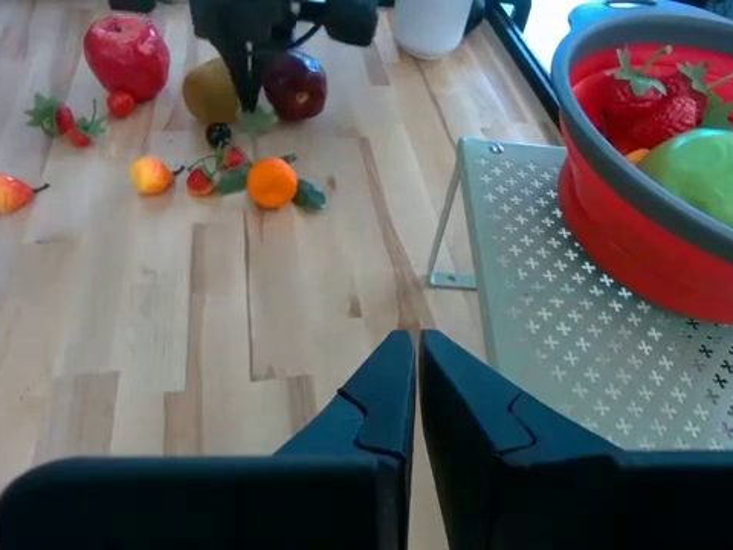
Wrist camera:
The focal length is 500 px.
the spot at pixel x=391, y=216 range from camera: 458 millimetres.
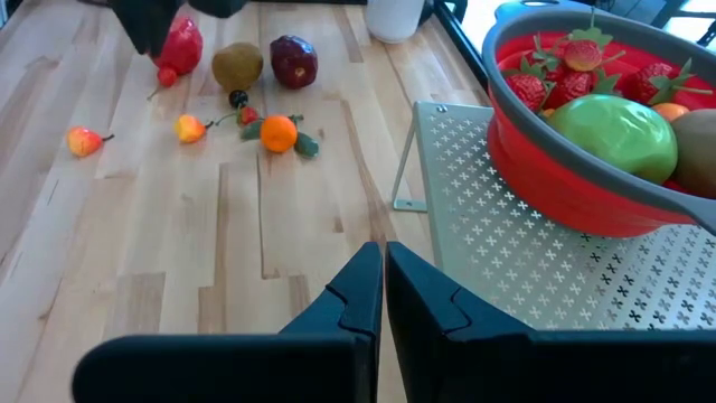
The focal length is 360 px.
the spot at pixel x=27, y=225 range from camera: 351 millimetres.
